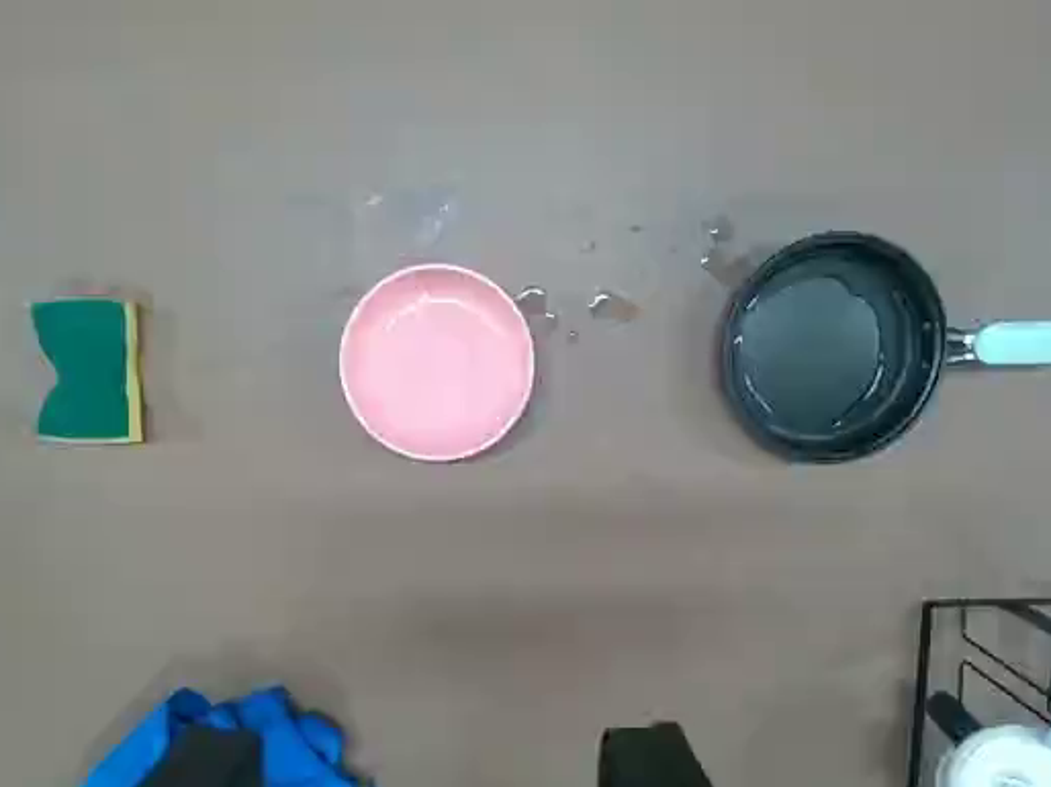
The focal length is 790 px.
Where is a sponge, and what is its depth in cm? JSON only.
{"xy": [88, 371], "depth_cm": 58.6}
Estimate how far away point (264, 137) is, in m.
0.573
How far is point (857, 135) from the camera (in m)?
0.567
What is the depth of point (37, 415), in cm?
61.4
